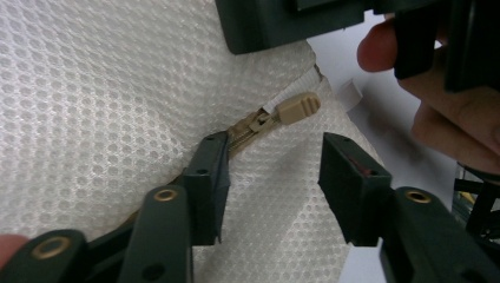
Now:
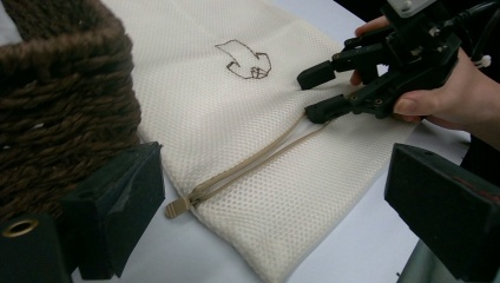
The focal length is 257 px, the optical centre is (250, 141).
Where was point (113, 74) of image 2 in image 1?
moved
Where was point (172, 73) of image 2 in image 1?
out of view
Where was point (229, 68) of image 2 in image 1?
out of view
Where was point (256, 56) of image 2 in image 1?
out of view
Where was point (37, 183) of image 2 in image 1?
out of view
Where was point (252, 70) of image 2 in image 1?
out of view
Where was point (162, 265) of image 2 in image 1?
out of view
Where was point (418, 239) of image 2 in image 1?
out of view
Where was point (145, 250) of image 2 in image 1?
out of view
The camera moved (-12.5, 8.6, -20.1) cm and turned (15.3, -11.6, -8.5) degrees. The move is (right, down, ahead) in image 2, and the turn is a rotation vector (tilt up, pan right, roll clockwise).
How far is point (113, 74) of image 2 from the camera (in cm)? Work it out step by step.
Match in image 1: it moved, so can't triangulate
Estimated depth: about 8.8 cm
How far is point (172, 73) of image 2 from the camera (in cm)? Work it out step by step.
Match in image 1: out of view, so can't triangulate
Estimated depth: about 25.3 cm
